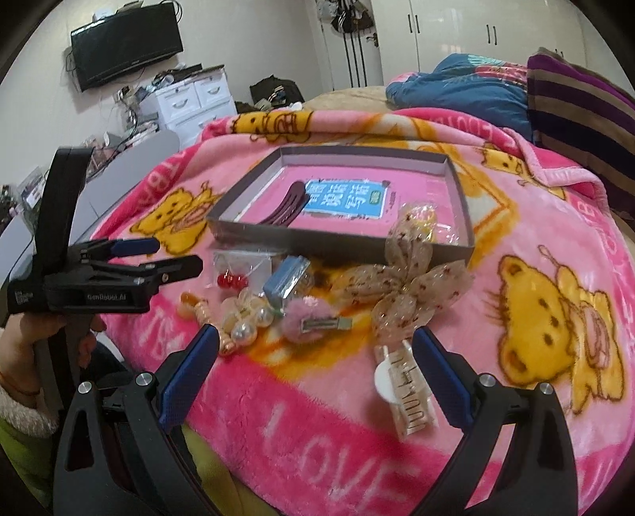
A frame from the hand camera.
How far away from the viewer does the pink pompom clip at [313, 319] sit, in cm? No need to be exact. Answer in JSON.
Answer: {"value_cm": 18}
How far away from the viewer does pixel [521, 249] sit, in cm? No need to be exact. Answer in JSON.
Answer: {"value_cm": 21}
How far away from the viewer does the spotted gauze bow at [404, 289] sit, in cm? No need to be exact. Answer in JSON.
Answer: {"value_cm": 19}
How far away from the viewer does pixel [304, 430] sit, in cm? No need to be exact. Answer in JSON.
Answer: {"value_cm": 15}
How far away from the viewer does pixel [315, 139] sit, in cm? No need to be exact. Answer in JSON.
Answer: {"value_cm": 52}
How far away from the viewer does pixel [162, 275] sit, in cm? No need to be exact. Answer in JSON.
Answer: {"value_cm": 14}
